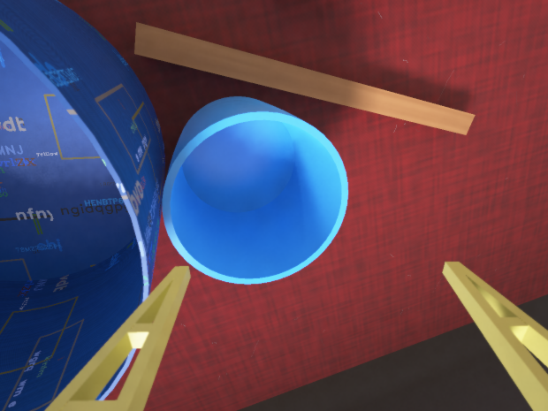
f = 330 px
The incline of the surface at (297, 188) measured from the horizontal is 87°.
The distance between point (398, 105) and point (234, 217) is 14.3 cm.
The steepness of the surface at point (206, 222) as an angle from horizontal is 87°.
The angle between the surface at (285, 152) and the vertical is 90°.
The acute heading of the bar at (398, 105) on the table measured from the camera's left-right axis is 13°.
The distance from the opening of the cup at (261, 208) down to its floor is 8.0 cm.
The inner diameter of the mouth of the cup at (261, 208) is 8.9 cm.
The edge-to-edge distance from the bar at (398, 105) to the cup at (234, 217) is 0.9 cm.
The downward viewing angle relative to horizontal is 62°.
